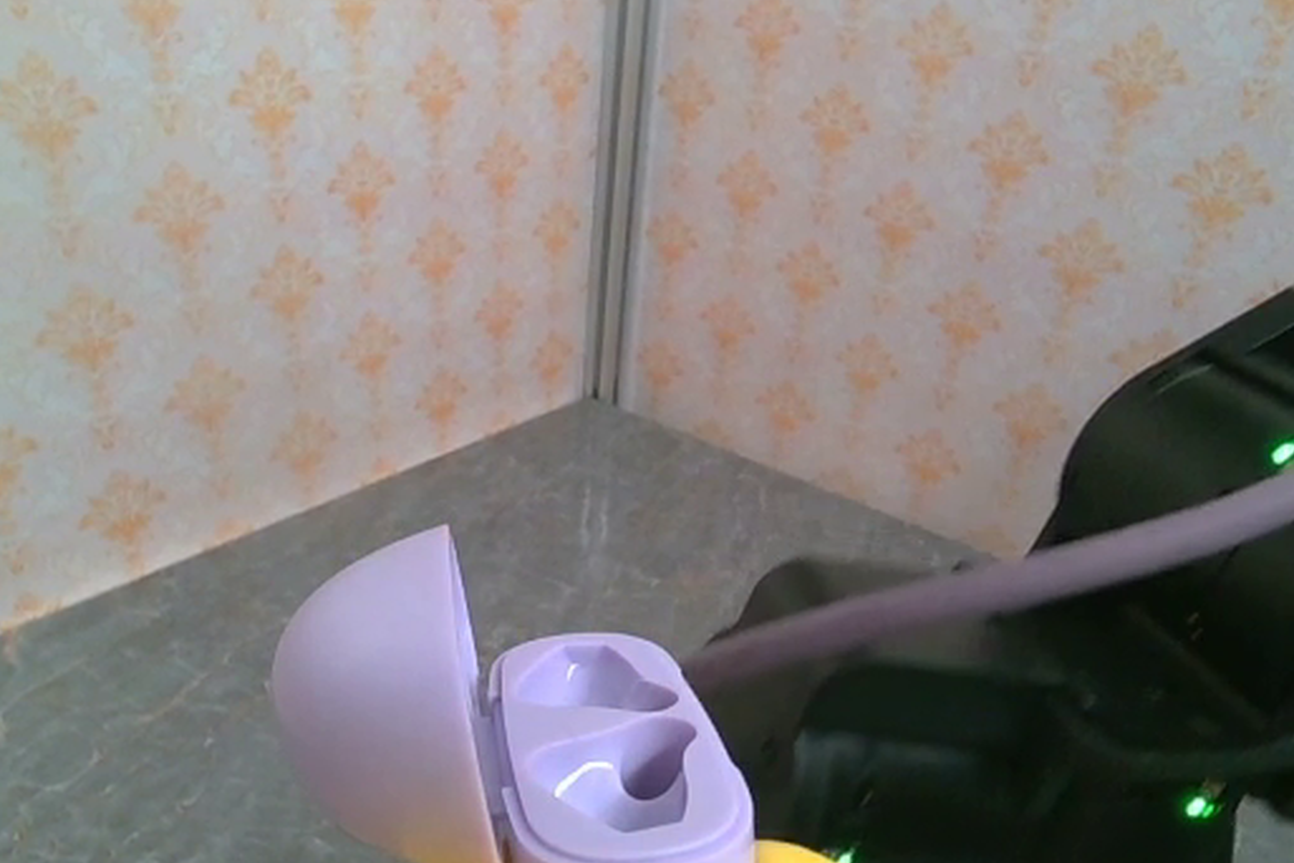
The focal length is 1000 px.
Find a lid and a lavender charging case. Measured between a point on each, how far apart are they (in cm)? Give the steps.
Lid: at (377, 677), depth: about 7.3 cm
Lavender charging case: at (578, 773), depth: about 8.6 cm
Gap across the image: about 1.7 cm
Depth gap = 8.6 - 7.3 = 1.3 cm
Distance = sqrt(gap across the image^2 + depth gap^2) = sqrt(1.7^2 + 1.3^2) = 2.1 cm
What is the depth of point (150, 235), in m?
0.608
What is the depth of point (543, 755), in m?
0.085
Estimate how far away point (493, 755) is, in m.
0.088
